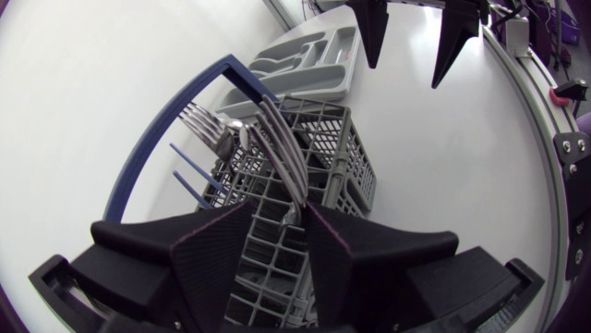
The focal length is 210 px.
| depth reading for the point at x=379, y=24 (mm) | 187 |
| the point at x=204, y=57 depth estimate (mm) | 767 |
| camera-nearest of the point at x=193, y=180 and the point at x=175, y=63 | point at x=193, y=180 |
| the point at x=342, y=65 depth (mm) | 371 |
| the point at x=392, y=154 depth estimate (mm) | 250 |
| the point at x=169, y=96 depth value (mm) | 648 |
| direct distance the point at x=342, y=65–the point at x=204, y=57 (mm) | 640 |
